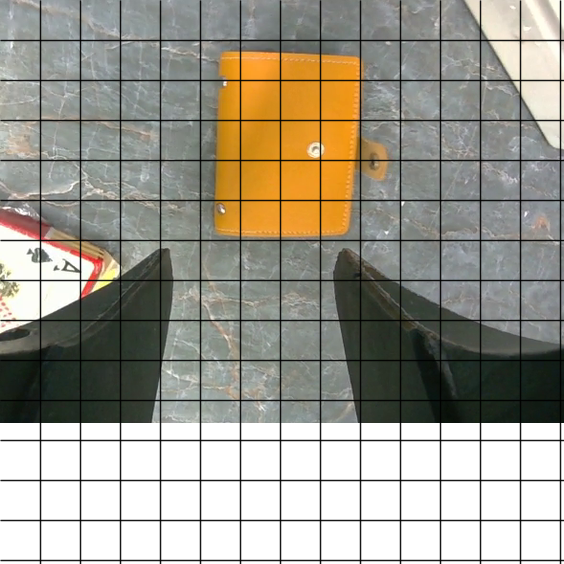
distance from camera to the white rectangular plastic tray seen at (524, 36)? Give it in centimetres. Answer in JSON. {"answer_cm": 26.7}
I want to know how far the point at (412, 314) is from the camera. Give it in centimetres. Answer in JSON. {"answer_cm": 8.9}
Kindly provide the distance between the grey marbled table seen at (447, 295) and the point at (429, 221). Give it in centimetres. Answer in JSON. {"answer_cm": 6.9}
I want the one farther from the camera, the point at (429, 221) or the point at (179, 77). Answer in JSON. {"answer": "point at (429, 221)"}
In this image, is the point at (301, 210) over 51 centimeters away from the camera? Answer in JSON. {"answer": false}
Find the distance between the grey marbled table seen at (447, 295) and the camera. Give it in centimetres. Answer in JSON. {"answer_cm": 34.1}
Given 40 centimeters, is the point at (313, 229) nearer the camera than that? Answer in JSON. {"answer": true}
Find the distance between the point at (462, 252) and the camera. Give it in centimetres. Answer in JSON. {"answer_cm": 33.6}
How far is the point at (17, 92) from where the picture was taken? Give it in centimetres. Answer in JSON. {"answer_cm": 20.3}
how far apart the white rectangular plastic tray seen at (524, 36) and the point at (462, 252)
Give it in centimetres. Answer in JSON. {"answer_cm": 15.8}
